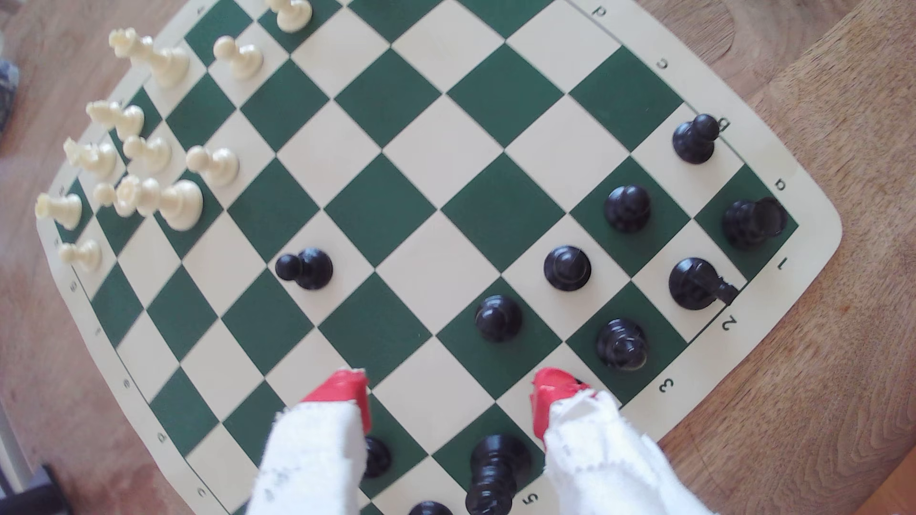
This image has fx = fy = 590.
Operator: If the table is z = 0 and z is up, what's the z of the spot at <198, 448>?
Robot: 0 millimetres
